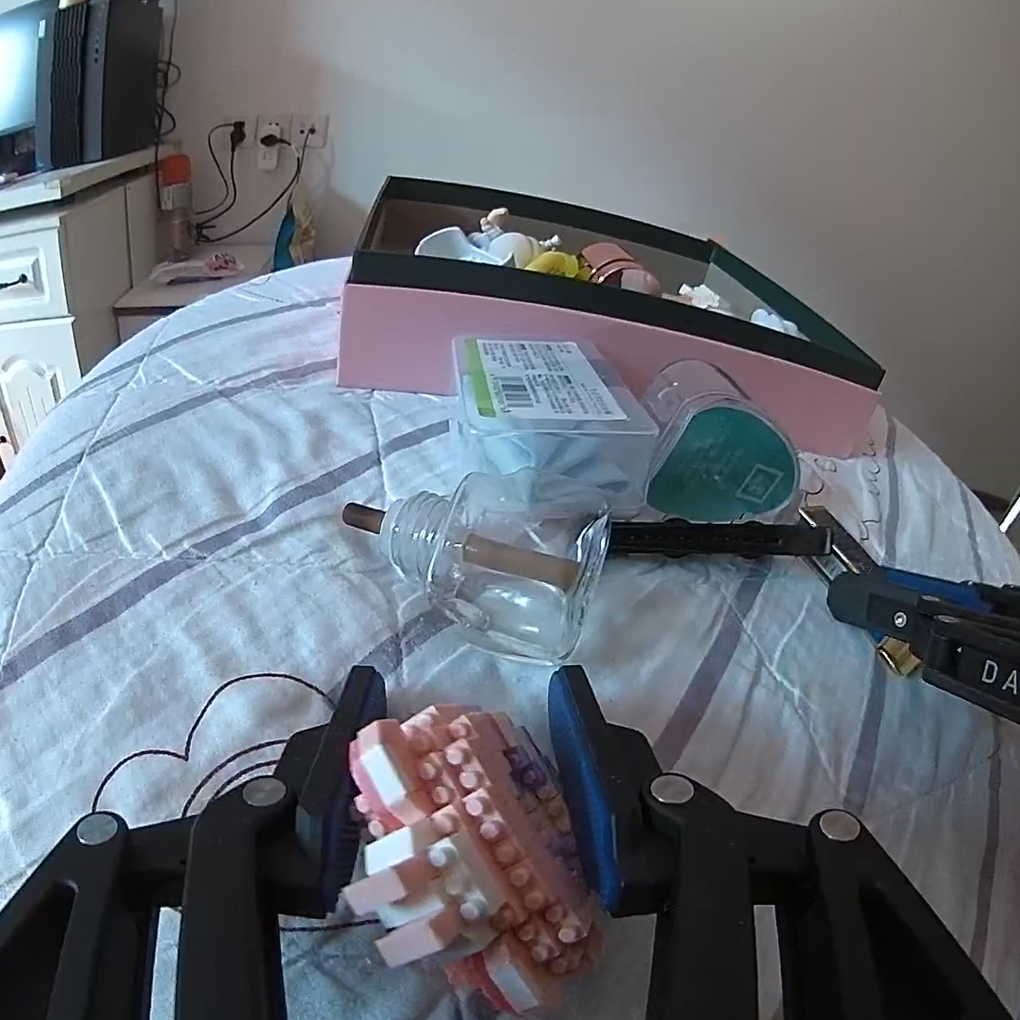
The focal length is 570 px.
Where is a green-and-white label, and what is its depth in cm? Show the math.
Location: (522, 378)
Edge pixels: (470, 377), (604, 383)
Span in the image = √((604 - 470)² + (383 - 377)²) = 134 px
True span ≈ 4.5 cm
Depth = focal length × true span / span in the image = 570 × 4.5 / 134 = 19.1 cm
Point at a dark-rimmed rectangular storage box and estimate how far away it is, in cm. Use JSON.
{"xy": [404, 308], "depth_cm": 21.1}
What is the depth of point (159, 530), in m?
0.151
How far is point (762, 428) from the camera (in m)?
0.176
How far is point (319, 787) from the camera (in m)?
0.076
